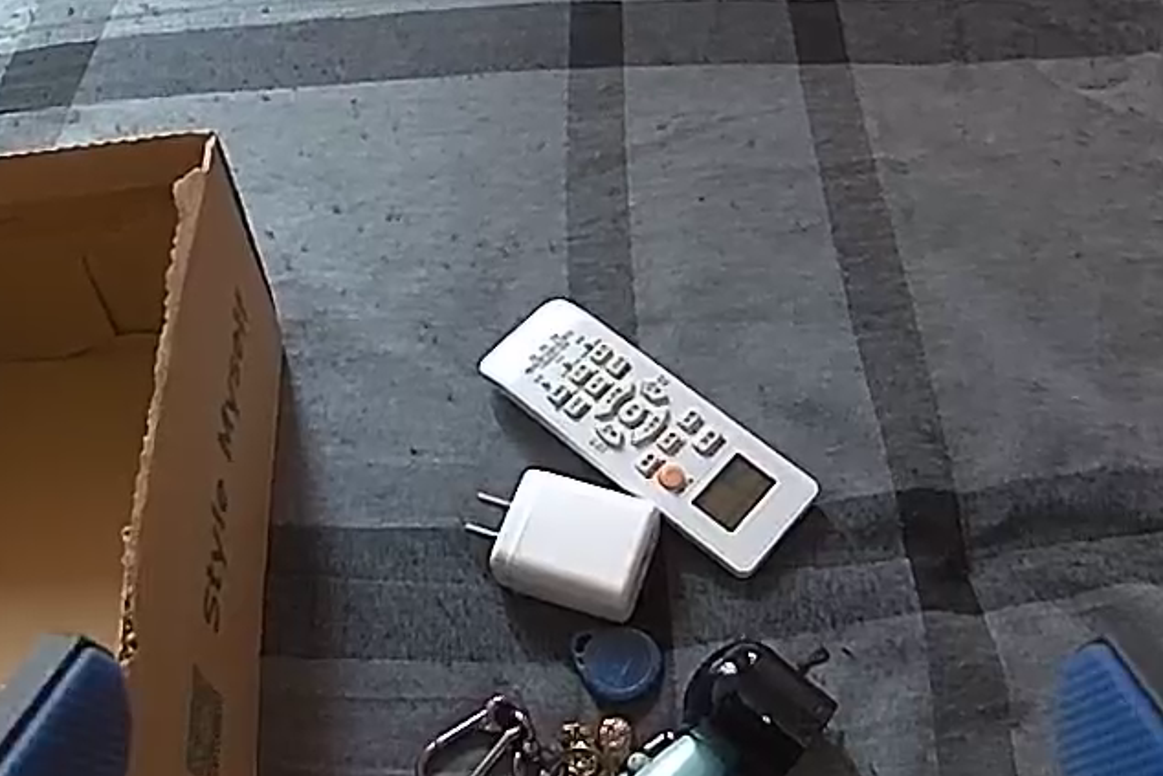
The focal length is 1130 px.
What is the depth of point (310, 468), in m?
0.425
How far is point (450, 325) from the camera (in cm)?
46.6
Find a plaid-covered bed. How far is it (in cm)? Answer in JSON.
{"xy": [808, 70], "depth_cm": 55.7}
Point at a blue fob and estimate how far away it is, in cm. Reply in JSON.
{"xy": [619, 666], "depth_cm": 37.8}
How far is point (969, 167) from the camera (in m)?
0.515
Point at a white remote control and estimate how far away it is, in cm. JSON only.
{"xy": [648, 432], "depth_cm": 41.9}
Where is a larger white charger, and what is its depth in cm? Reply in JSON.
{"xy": [573, 542], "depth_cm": 38.5}
